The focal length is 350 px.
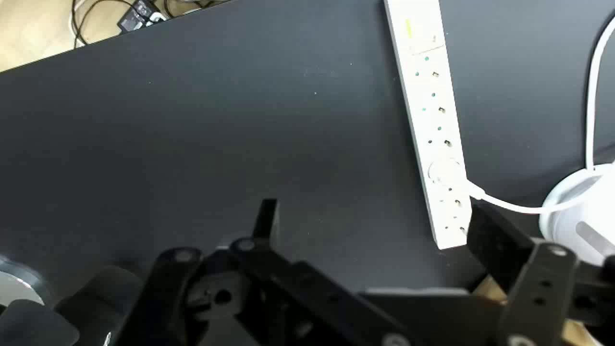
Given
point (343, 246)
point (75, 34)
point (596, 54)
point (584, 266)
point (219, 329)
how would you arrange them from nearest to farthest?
1. point (584, 266)
2. point (596, 54)
3. point (343, 246)
4. point (219, 329)
5. point (75, 34)

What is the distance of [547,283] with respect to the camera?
9.2cm

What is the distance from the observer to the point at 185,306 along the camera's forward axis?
8.9 centimetres

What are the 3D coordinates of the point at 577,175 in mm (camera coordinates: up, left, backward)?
(0, -342, -451)

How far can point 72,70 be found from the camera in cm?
46.0

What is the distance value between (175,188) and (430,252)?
38.9cm

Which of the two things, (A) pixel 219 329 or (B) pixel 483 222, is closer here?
(B) pixel 483 222

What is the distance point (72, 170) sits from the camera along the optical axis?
51.6 centimetres

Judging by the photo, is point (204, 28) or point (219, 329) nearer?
point (204, 28)

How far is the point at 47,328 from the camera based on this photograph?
36.5 centimetres

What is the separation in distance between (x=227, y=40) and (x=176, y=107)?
113mm

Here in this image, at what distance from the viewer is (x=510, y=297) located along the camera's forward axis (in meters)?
0.088

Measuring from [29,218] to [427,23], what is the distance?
63.8 cm

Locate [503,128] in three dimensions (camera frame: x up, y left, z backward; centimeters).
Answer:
(5.9, -24.5, -44.5)

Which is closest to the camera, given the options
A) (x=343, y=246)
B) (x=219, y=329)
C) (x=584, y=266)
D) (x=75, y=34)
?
(x=584, y=266)

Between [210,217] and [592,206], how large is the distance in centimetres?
49.0

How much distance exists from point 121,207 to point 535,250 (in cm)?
55.1

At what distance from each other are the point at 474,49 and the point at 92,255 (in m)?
0.632

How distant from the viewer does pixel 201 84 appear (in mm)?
455

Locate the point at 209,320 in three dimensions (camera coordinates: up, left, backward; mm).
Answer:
(-48, 33, -116)

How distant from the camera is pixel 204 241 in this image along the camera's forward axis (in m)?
0.547

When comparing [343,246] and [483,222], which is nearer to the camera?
[483,222]

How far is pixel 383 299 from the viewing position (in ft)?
0.315
